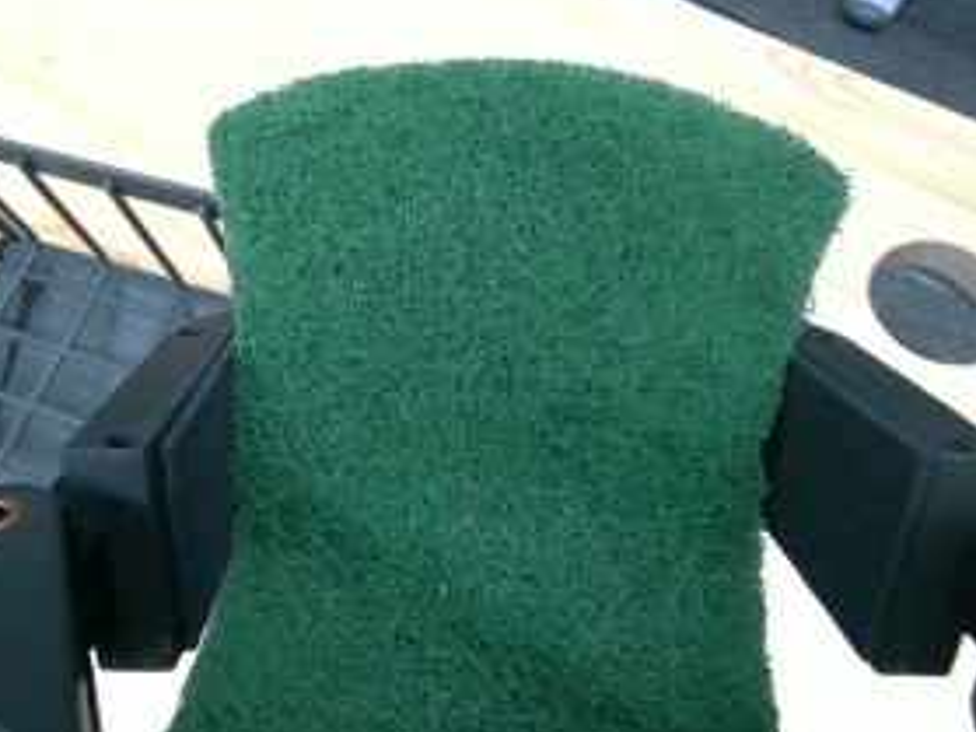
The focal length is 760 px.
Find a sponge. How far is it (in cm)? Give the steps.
Pixel: (526, 236)
Edges: (239, 397), (762, 439)
Apparent size = √((762 − 239)² + (439 − 397)²) = 525 px
Real size ≈ 5.7 cm
Distance = focal length × real size / apparent size = 760 × 5.7 / 525 = 8.3 cm
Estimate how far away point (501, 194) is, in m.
0.078
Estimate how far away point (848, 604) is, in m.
0.076
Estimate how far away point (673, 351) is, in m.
0.079
